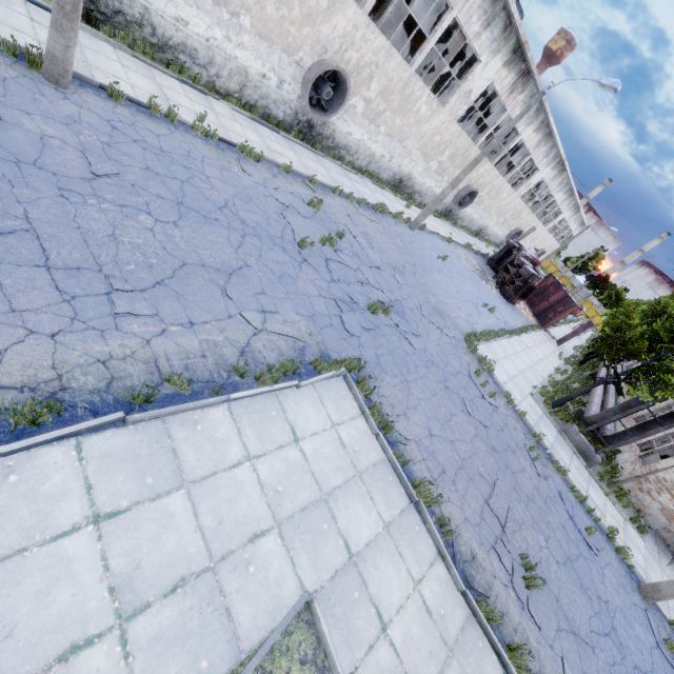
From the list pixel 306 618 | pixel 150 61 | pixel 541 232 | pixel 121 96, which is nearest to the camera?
pixel 306 618

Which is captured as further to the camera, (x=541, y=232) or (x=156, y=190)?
(x=541, y=232)

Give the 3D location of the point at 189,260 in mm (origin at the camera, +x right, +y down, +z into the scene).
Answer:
(-3025, -1561, 6891)

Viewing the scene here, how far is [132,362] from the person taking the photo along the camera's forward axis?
4914 millimetres

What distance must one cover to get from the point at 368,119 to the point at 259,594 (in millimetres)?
20169

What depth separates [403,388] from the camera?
923 centimetres

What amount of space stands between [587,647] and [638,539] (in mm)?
8856

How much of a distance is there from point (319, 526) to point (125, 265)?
5.42m

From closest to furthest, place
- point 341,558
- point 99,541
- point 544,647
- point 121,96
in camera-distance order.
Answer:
point 99,541 < point 341,558 < point 544,647 < point 121,96

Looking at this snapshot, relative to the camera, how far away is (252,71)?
13.2 metres

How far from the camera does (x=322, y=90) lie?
14.7 meters

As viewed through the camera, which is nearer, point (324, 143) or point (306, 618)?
point (306, 618)

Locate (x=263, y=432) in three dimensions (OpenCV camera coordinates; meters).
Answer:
(-1.22, 1.59, 5.62)

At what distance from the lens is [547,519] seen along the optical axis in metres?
9.95

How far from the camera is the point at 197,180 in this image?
883cm

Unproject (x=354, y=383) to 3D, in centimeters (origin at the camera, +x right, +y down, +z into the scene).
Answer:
(40, 107, 771)

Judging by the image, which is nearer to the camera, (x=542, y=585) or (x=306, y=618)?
(x=306, y=618)

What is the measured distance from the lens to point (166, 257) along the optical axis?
656 cm

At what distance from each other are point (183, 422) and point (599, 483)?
685 inches

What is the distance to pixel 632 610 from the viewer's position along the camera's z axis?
9977 mm

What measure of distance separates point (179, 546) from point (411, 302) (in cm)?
1118

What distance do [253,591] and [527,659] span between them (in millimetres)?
5842

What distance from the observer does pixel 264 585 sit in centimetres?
431
